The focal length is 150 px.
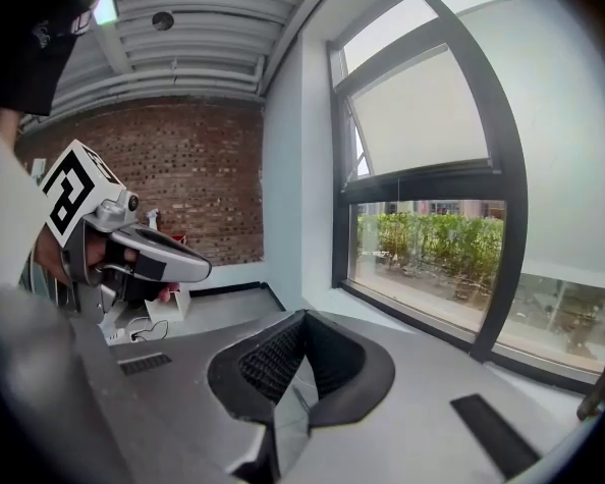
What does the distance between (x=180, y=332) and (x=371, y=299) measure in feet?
4.889

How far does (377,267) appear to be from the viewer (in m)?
0.908

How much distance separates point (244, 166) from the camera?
1.729 meters

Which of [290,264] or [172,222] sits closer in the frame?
[290,264]

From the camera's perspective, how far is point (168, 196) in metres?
1.394

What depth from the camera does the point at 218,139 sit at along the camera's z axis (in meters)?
1.525

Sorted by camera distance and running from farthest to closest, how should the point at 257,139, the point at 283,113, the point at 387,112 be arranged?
the point at 257,139 → the point at 283,113 → the point at 387,112

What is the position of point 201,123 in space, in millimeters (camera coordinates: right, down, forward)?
(-1227, -1404, 1389)

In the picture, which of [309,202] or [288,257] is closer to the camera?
[309,202]

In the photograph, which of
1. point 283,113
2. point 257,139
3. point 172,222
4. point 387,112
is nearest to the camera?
point 387,112

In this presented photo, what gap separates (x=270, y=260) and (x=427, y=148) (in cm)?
162.5

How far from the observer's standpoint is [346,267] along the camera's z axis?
3.593 ft

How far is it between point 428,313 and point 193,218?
2.190 meters

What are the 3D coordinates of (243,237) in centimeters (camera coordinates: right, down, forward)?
(-72.8, -4.9, 186.3)

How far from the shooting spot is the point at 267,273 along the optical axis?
6.143 ft

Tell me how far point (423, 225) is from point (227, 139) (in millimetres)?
2121

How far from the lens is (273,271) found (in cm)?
162.0

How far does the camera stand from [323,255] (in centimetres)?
103.2

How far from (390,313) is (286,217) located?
91.9 centimetres

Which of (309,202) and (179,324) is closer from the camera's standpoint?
(309,202)

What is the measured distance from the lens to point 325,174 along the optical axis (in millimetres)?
962

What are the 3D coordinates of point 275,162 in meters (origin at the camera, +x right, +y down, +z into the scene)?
(-0.254, -0.737, 1.333)

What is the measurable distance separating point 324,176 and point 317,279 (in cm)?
69.0
